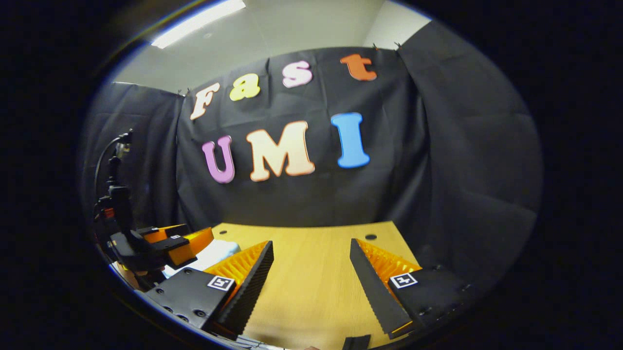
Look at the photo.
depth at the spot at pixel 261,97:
81.4 cm
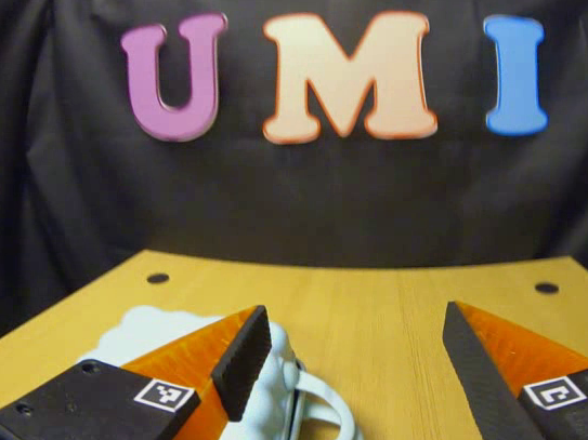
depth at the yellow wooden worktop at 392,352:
47.7 cm
